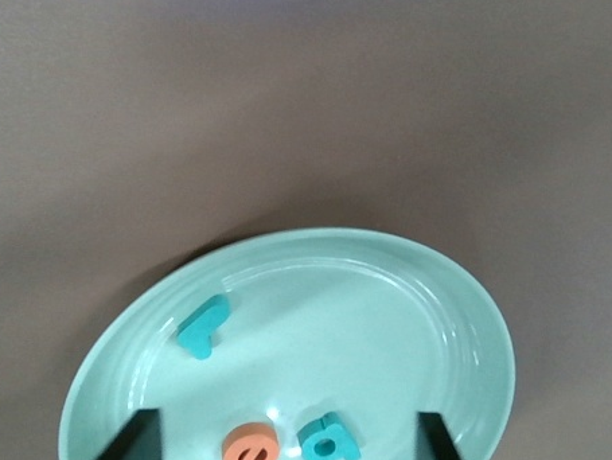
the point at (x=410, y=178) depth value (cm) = 21.9
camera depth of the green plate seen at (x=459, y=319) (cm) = 23.5
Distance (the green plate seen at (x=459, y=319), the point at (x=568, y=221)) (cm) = 7.3
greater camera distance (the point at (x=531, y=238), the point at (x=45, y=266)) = point at (x=531, y=238)
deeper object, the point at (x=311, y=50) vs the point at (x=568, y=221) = point at (x=568, y=221)
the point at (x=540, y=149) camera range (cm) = 22.7
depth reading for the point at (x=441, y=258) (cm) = 20.4
